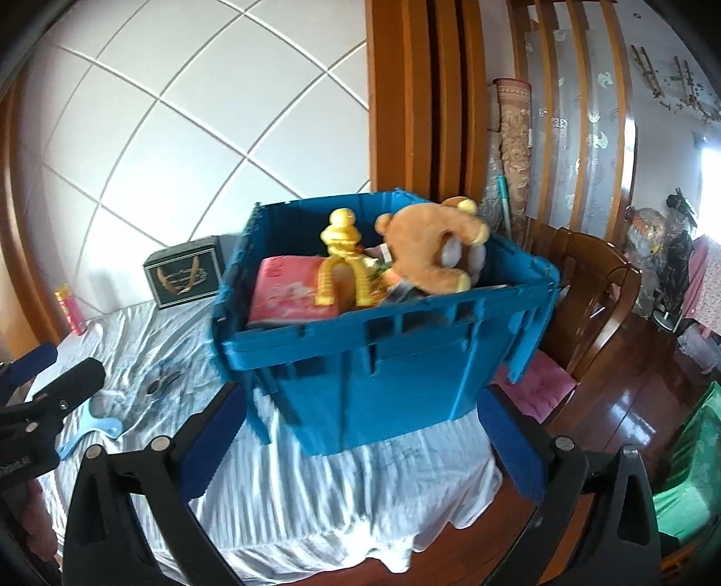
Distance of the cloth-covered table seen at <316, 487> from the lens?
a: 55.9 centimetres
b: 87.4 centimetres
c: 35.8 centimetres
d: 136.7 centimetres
c

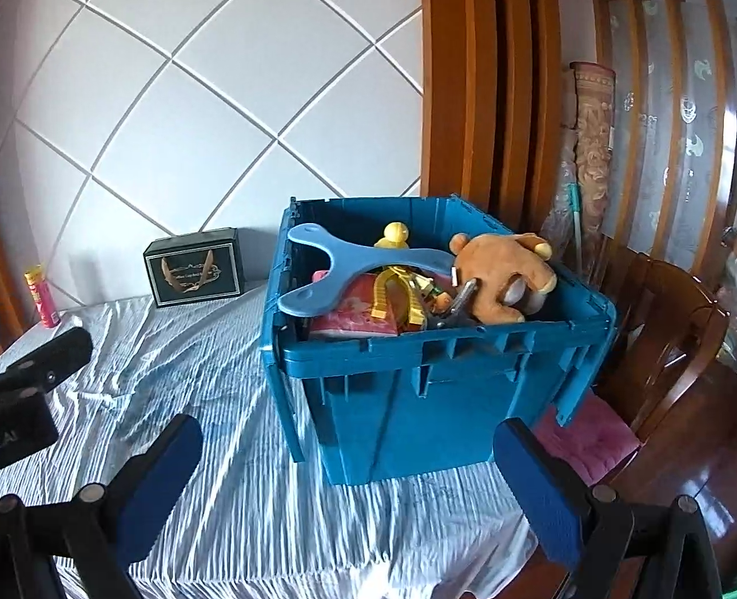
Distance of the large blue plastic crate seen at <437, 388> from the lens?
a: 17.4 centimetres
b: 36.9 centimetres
b

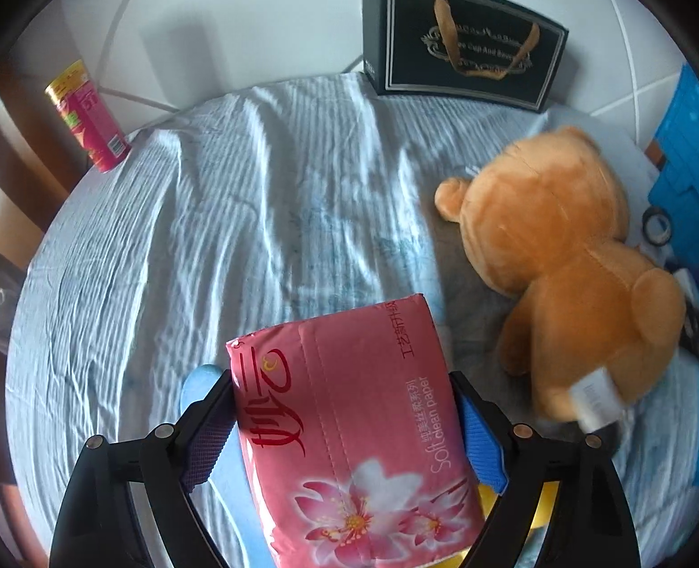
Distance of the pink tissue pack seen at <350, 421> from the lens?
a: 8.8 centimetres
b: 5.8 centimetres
a

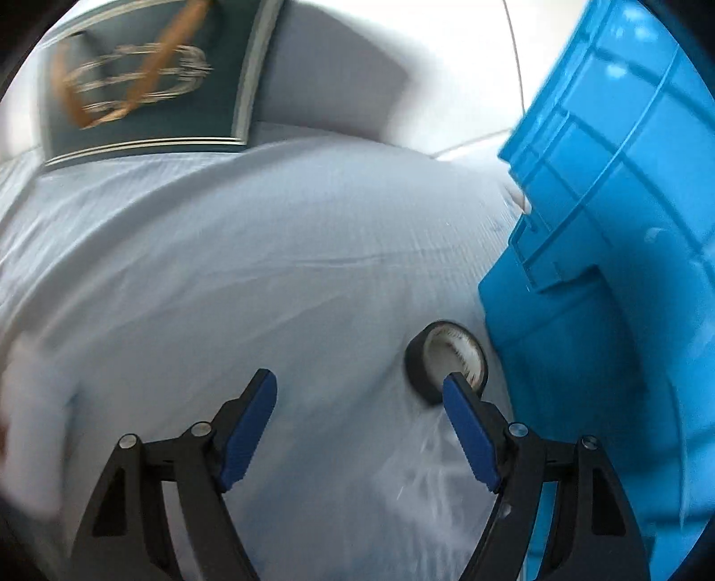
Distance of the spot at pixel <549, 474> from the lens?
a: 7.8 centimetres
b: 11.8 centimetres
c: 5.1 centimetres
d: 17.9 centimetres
c

